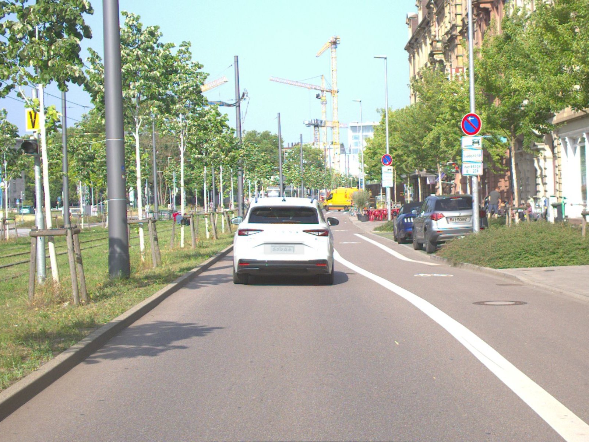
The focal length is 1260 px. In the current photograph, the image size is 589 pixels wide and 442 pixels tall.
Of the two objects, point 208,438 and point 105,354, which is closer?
point 208,438

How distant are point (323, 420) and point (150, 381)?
237 cm

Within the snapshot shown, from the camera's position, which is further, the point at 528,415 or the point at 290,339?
the point at 290,339

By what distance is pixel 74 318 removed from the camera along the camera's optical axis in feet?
50.8

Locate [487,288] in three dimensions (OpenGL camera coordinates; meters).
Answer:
(3.31, -1.15, -21.57)

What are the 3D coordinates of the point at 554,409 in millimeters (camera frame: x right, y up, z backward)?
(1899, -1360, -9185)

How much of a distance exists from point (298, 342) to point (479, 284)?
396 inches

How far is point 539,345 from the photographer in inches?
514

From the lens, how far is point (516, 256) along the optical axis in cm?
2675

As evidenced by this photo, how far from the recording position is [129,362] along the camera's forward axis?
12.0 m

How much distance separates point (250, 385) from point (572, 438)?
3.13 metres

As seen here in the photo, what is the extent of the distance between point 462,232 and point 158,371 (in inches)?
959

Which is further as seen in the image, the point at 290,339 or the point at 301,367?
the point at 290,339

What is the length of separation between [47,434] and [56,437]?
0.34ft

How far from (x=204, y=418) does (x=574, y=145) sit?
4628cm

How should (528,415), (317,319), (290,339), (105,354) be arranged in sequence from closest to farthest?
(528,415), (105,354), (290,339), (317,319)

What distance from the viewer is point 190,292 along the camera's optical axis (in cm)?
2048

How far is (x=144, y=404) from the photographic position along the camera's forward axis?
9521mm

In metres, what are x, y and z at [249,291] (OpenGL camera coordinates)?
(-0.74, -1.15, -20.66)

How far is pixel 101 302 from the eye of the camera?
18.2 meters

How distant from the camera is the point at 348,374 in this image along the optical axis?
1097 centimetres

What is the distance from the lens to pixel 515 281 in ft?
77.5

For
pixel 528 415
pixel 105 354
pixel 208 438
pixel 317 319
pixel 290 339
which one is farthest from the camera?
pixel 317 319
